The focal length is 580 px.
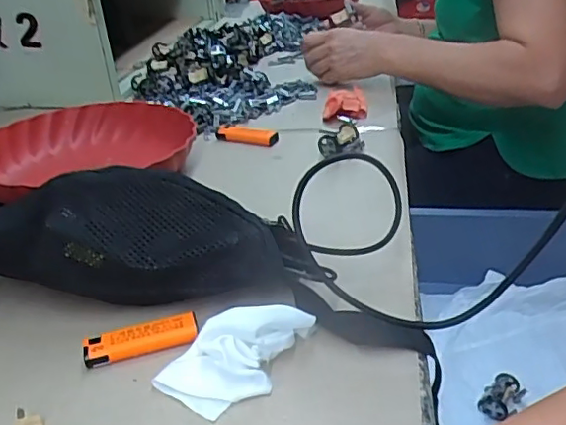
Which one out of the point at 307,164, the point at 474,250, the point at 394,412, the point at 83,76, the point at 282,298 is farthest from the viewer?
the point at 83,76

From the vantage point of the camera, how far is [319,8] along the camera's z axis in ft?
4.268

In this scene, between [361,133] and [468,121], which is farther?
[468,121]

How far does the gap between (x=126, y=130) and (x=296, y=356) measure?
1.531 ft

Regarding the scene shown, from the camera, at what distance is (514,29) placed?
0.716 metres

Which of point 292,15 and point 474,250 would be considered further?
point 292,15

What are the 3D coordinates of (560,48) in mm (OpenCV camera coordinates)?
(343, -202, 718)

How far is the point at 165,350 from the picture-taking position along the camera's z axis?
1.348 feet

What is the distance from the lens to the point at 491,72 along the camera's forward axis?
737mm

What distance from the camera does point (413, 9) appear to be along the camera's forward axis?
2.669m

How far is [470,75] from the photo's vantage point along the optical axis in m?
0.752

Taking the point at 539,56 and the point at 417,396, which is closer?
the point at 417,396

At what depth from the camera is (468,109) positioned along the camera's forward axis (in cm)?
91.1

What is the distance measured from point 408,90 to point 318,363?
847 mm

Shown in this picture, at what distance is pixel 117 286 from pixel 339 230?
26.6 centimetres

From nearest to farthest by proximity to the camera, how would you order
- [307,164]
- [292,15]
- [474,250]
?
[307,164] < [474,250] < [292,15]

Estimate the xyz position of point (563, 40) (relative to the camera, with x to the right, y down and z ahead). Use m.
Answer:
(0.349, -0.214, 0.723)

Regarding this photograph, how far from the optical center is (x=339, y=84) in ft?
2.872

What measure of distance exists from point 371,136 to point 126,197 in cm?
35.3

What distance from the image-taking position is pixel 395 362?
38.7cm

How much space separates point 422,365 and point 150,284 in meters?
0.202

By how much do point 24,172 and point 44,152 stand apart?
0.045 metres

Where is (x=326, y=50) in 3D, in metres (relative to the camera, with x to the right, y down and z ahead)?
(0.064, -0.240, 0.862)
